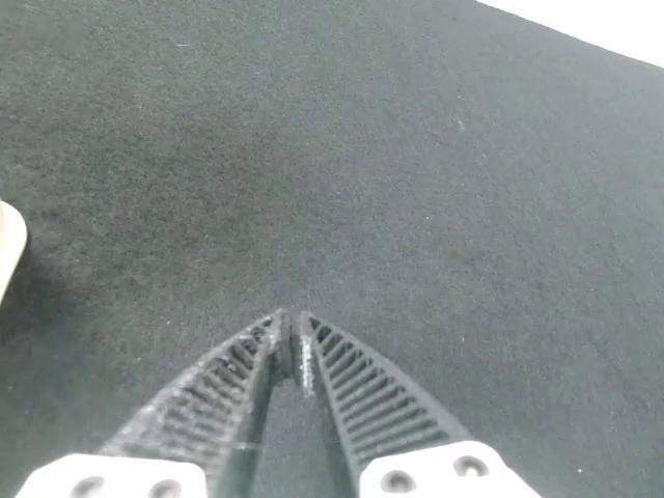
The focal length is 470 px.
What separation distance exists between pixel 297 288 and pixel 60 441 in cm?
9.9

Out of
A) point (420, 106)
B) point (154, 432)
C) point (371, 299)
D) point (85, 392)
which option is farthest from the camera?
point (420, 106)

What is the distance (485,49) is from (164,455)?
36.2 centimetres

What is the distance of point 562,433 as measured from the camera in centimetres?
22.1

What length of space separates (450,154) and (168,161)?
16.4 cm

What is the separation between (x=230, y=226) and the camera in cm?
20.6

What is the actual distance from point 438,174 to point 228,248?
0.14 metres

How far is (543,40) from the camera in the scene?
39.4 centimetres

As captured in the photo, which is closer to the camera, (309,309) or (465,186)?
(309,309)

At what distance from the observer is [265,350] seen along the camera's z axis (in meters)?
0.12

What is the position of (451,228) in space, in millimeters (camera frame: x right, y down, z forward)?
(60, -11, 259)

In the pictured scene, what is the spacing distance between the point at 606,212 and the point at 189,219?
0.27 metres

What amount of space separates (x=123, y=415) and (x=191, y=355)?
0.03 m

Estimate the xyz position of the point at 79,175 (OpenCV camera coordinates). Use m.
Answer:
(-0.108, -0.030, 0.192)

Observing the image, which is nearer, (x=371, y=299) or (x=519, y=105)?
(x=371, y=299)

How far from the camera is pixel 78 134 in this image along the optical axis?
0.664ft

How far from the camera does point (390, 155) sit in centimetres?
26.9

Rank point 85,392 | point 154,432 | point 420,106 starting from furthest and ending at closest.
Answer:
1. point 420,106
2. point 85,392
3. point 154,432

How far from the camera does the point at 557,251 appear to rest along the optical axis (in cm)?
28.2

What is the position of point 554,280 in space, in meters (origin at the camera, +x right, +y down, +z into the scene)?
(0.121, 0.018, 0.269)

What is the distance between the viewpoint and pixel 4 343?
15.2cm

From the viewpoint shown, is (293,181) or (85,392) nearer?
(85,392)

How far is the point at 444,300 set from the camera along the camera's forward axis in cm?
23.3
